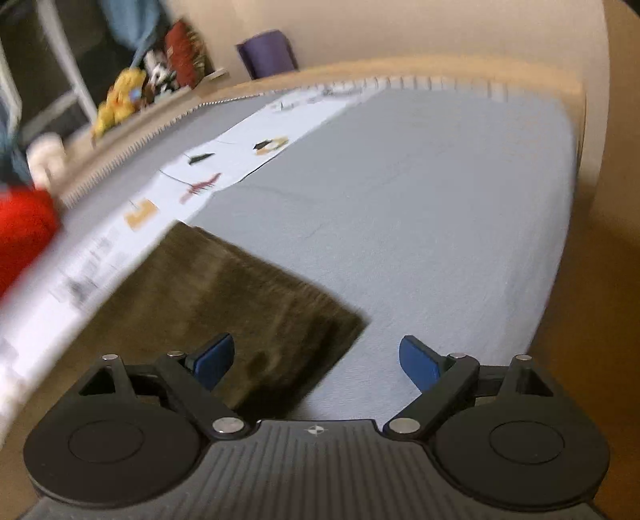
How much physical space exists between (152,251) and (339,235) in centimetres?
18.6

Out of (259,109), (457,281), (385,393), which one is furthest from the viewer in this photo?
(259,109)

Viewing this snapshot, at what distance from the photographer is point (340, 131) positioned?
41.1 cm

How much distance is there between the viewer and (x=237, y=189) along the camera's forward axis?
377 millimetres

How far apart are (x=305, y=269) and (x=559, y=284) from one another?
0.19 meters

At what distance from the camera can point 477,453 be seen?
4.4cm

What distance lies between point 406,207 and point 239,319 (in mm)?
161

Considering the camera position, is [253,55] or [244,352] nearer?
[244,352]

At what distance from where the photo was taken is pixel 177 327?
0.707ft

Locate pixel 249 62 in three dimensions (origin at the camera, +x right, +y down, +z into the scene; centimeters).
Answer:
(-30.6, -92.8, 109.5)

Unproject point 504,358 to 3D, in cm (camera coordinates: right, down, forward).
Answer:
(10.3, 5.0, 13.6)

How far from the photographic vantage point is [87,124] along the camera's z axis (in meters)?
1.47

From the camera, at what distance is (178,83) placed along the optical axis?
120.7cm

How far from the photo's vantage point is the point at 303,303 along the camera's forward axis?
7.54 inches

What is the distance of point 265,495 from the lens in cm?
3.8

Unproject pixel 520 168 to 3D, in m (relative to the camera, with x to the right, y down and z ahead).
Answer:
(0.201, -0.099, 0.234)

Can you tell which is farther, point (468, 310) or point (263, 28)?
point (263, 28)

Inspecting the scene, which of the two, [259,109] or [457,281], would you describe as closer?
[457,281]

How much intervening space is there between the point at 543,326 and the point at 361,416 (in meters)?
0.12

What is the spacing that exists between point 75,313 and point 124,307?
171 mm

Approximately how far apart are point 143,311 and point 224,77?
147.9 cm

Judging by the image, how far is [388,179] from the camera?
0.28 m

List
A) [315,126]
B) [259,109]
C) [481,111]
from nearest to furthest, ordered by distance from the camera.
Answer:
[481,111] → [315,126] → [259,109]
